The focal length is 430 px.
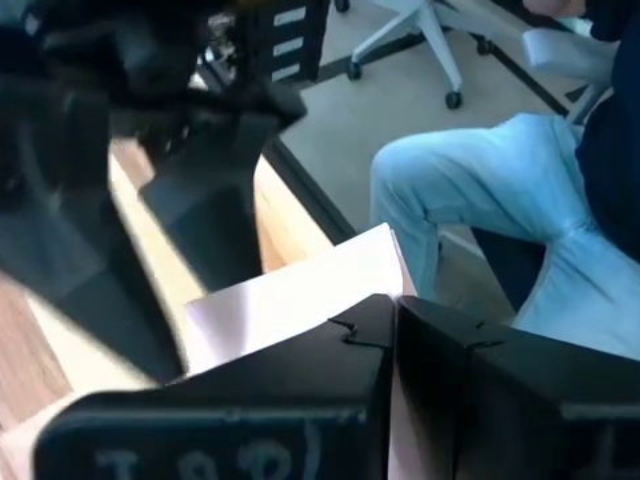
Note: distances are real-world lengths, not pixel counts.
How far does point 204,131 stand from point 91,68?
3.4 centimetres

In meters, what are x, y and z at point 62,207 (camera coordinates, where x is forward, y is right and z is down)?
(0.112, -0.063, -0.008)

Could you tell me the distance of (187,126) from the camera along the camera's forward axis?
0.446 feet

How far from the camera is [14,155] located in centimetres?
10.9

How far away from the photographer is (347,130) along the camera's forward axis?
1.444 metres

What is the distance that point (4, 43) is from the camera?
0.315 feet

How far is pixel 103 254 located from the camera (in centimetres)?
11.5

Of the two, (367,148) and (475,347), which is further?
(367,148)

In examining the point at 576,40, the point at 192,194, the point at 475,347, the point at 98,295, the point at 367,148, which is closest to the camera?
the point at 475,347

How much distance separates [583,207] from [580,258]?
7.9 cm

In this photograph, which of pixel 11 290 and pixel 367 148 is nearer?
pixel 11 290

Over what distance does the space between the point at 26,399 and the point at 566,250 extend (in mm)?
614

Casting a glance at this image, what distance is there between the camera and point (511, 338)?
6.6 cm

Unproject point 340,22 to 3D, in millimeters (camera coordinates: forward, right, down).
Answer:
(1685, 83, -851)

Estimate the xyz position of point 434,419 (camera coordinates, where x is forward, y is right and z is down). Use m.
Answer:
(0.077, 0.021, 0.033)

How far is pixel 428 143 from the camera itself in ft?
2.228

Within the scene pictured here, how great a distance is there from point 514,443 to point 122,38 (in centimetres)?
11.4

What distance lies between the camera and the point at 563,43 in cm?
69.3

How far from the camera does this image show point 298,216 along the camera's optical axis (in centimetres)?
32.7

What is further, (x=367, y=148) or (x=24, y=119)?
(x=367, y=148)

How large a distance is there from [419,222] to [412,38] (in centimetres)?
129.1

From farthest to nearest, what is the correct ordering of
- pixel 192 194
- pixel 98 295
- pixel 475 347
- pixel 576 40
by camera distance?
pixel 576 40, pixel 192 194, pixel 98 295, pixel 475 347

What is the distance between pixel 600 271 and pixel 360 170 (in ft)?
2.989
